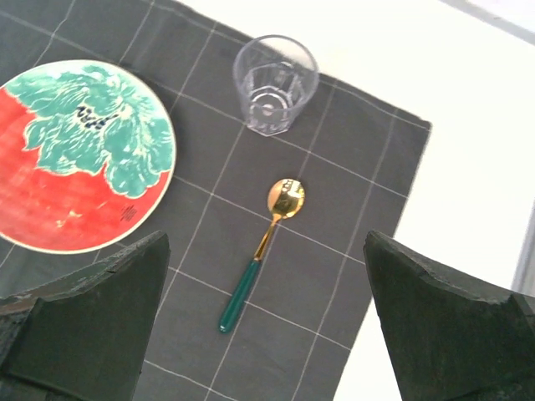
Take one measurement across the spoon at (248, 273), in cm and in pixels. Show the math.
Actual span ≈ 18.7 cm
Edges: (220, 330), (295, 180)
Apparent span = √((295 - 220)² + (330 - 180)²) = 168 px
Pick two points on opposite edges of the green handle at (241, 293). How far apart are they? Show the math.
Actual span ≈ 8.5 cm
Edges: (222, 332), (257, 261)
Apparent span = √((257 - 222)² + (332 - 261)²) = 79 px
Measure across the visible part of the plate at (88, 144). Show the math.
Actual span ≈ 21.6 cm
Edges: (88, 60), (88, 251)
Apparent span = 251 - 60 = 191 px
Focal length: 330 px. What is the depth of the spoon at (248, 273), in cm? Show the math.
Distance = focal length · actual span / apparent span = 330 · 18.7 / 168 = 36.7 cm
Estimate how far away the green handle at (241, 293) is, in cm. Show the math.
Distance = focal length · actual span / apparent span = 330 · 8.5 / 79 = 35.5 cm
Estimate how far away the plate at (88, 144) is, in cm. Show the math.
Distance = focal length · actual span / apparent span = 330 · 21.6 / 191 = 37.3 cm
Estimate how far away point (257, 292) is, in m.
0.368
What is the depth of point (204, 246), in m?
0.371
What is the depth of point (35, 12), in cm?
40.0
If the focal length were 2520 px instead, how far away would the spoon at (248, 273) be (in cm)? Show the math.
Distance = focal length · actual span / apparent span = 2520 · 18.7 / 168 = 280.5 cm
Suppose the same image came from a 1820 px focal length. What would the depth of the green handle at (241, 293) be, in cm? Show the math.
Distance = focal length · actual span / apparent span = 1820 · 8.5 / 79 = 195.8 cm
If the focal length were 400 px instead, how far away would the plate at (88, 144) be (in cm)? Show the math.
Distance = focal length · actual span / apparent span = 400 · 21.6 / 191 = 45.2 cm
